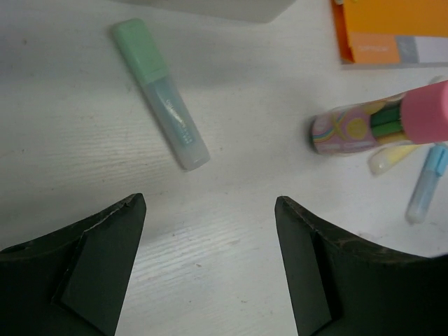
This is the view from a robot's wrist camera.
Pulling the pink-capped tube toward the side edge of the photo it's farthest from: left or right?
left
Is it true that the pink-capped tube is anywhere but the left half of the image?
yes
